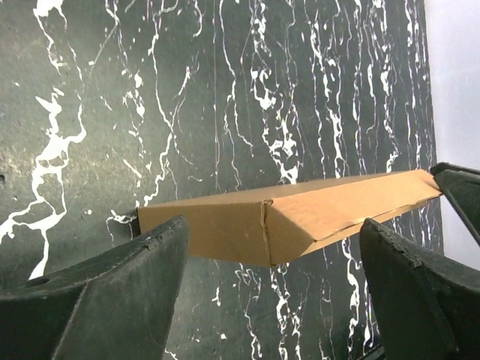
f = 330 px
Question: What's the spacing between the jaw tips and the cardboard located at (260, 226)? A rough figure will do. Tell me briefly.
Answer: 6 mm, roughly.

